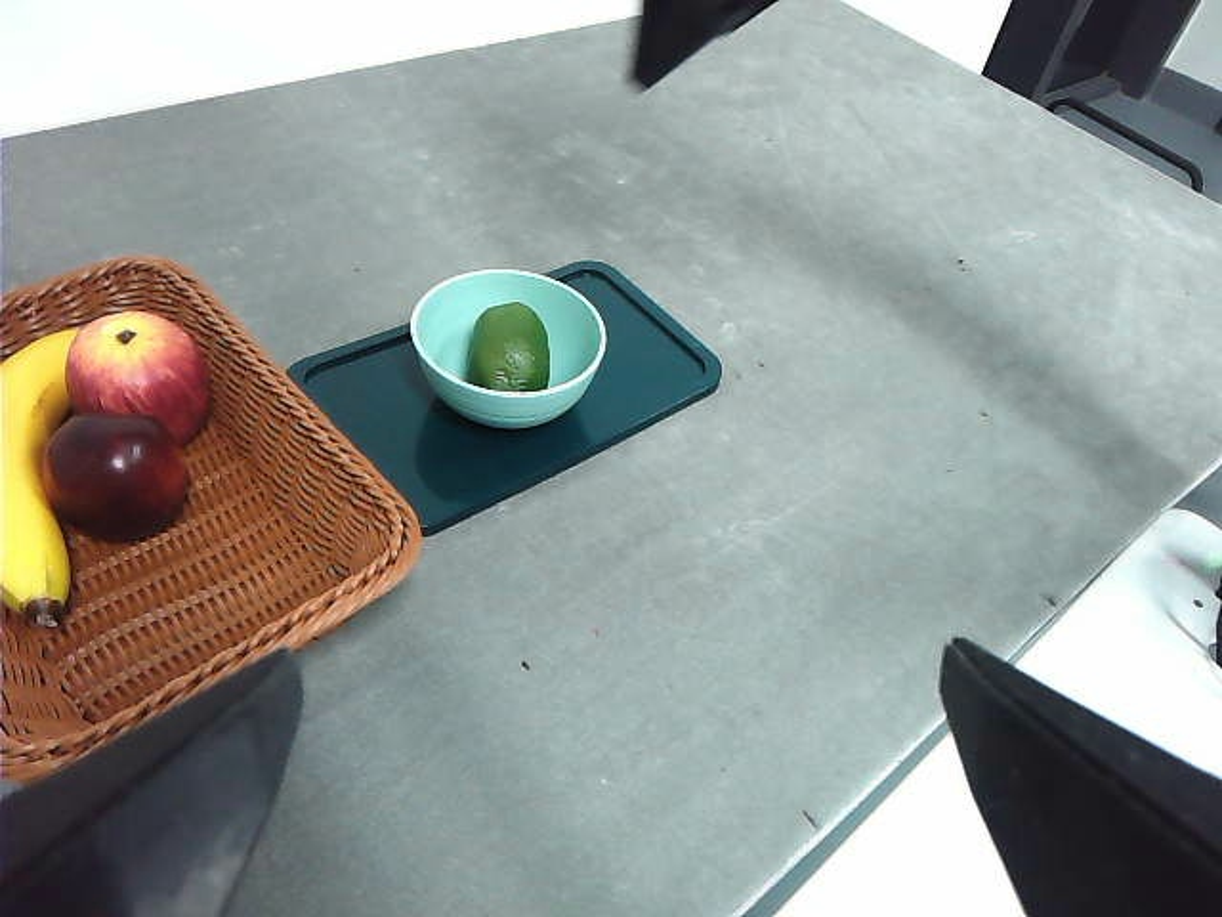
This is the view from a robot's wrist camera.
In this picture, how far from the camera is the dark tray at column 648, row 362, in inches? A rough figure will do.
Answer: Maybe 24 inches.
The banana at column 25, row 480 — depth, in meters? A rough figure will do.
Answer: Looks like 0.43 meters.
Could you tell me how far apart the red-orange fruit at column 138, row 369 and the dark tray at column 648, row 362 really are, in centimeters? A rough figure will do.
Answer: Roughly 32 centimeters in a straight line.
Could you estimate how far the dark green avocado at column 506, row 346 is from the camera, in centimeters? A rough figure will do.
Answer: Roughly 54 centimeters from the viewpoint.
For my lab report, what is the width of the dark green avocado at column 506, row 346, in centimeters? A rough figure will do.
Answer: Looks like 5 centimeters.
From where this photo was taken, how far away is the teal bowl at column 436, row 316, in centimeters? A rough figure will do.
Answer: 55 centimeters from the camera.
